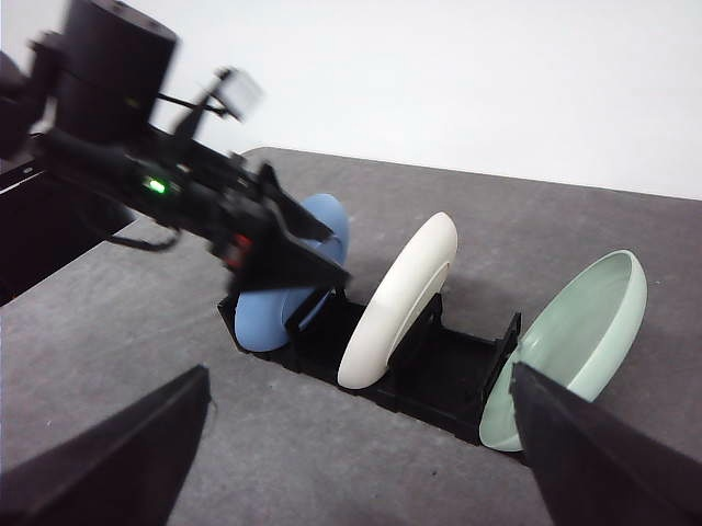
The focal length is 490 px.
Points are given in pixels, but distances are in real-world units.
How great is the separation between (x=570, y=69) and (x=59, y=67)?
0.62 m

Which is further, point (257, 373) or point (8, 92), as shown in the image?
point (257, 373)

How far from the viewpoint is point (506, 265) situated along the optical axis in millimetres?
661

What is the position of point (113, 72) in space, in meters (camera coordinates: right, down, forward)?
(-0.148, -0.113, 0.298)

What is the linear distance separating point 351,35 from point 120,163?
626 millimetres

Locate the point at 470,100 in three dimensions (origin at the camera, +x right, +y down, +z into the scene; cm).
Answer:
(17.5, -25.8, 79.5)

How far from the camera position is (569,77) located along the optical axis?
69.1 centimetres

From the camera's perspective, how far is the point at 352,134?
0.97 meters

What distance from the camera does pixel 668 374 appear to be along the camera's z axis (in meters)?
0.49

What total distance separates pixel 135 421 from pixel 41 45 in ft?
0.96

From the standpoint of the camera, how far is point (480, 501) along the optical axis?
16.88 inches

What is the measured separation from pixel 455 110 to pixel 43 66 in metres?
0.64

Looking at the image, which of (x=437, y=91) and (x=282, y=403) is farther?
(x=437, y=91)

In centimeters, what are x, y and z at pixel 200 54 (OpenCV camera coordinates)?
(-34.4, -44.6, 107.0)

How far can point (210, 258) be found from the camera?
2.682 feet

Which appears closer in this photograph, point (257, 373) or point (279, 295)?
point (279, 295)

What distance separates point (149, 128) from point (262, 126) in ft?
2.62

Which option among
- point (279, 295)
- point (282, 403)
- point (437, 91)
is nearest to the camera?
point (279, 295)

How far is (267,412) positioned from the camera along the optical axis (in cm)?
54.6

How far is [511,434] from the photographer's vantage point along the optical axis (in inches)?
14.78

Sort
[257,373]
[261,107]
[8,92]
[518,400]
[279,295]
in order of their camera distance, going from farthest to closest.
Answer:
[261,107]
[257,373]
[279,295]
[8,92]
[518,400]

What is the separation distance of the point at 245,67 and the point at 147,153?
76.8 cm

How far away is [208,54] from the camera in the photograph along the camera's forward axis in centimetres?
105.6
